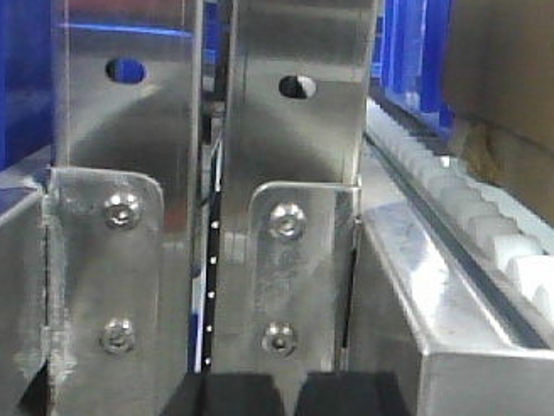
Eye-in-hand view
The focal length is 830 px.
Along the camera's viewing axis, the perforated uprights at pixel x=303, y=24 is 25.2 centimetres out.
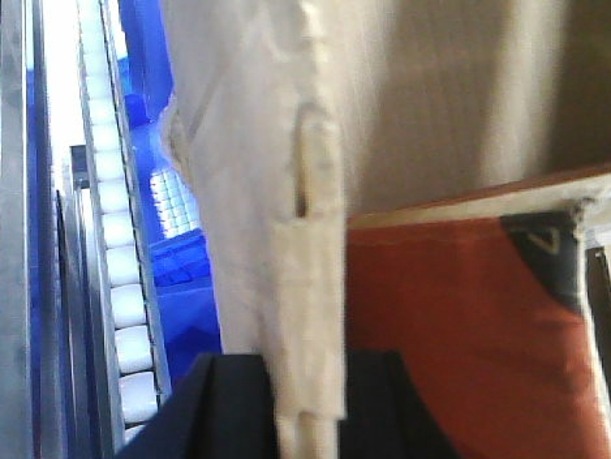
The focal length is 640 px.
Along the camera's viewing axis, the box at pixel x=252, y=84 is 9.9 centimetres out.
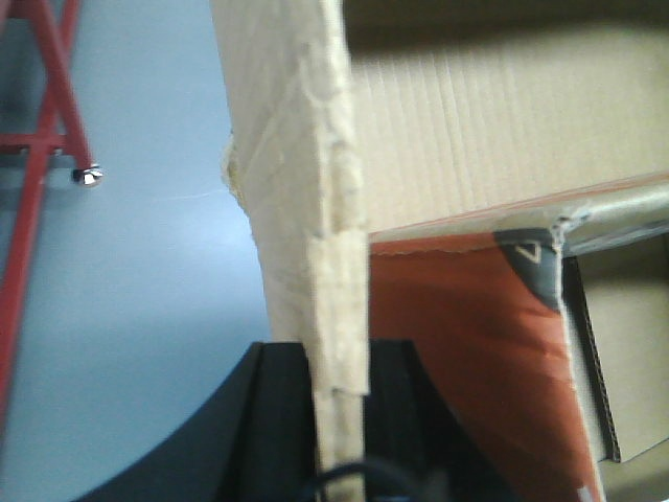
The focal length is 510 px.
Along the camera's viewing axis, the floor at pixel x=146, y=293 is 108.7 centimetres out.
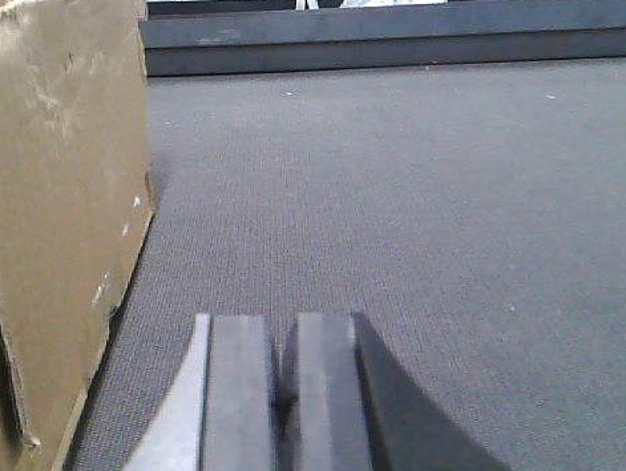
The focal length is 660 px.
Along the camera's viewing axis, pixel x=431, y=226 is 47.6 centimetres out.
